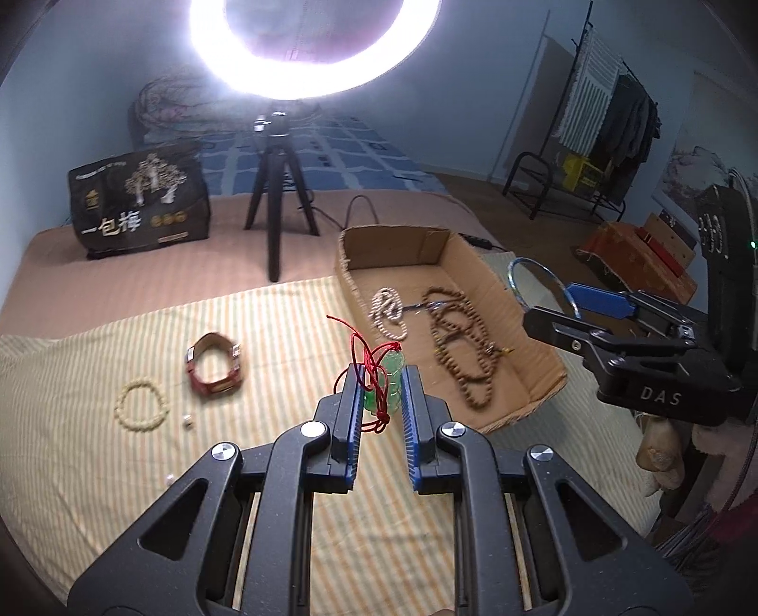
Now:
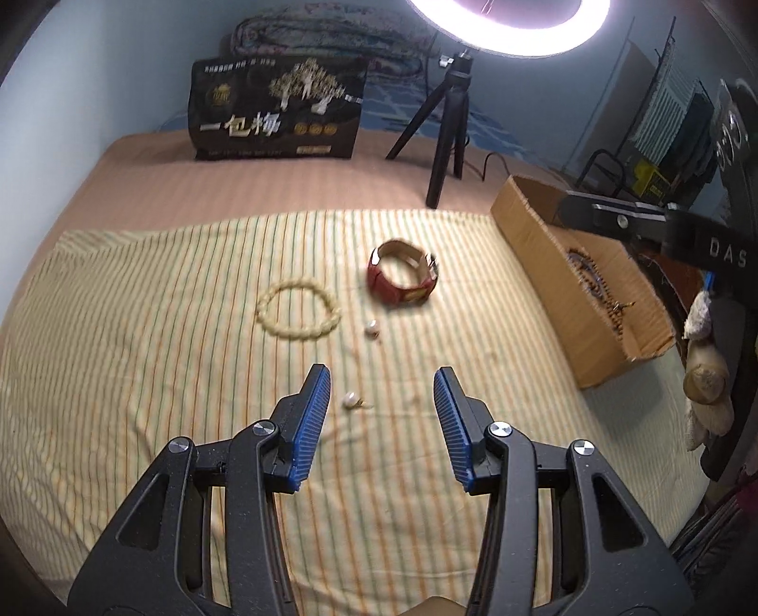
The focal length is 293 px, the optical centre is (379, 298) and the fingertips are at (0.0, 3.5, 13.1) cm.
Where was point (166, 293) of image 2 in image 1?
[64, 394]
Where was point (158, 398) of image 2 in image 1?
[67, 475]
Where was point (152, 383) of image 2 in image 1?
[63, 464]
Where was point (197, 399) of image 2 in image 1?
[87, 476]
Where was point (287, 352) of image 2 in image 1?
[133, 441]
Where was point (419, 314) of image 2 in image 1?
[228, 404]
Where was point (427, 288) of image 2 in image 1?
[233, 379]
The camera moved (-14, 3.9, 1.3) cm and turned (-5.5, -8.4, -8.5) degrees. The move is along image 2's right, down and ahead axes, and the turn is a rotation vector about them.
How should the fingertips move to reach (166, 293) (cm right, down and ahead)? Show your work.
Match in image 1: (64, 394)
Lens distortion: too large to triangulate
Estimated depth: about 19.0 cm
Right of the camera: about -17.2 cm
Down from the camera: about -0.4 cm
From the fingertips = (right, down, depth) - fingertips = (-17.2, -0.4, 19.0) - (0.0, 3.5, 13.1) = (-17.2, -3.9, 5.9) cm
Between the fingers? no
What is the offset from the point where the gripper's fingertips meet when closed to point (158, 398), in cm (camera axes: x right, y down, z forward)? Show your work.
Match in image 1: (67, 475)
Lens distortion: too large to triangulate
Estimated depth: about 14.4 cm
Right of the camera: about -14.7 cm
Down from the camera: about 6.6 cm
From the fingertips = (right, down, depth) - fingertips = (-14.7, 6.6, 14.4) - (0.0, 3.5, 13.1) = (-14.7, 3.1, 1.3) cm
Between the fingers? no
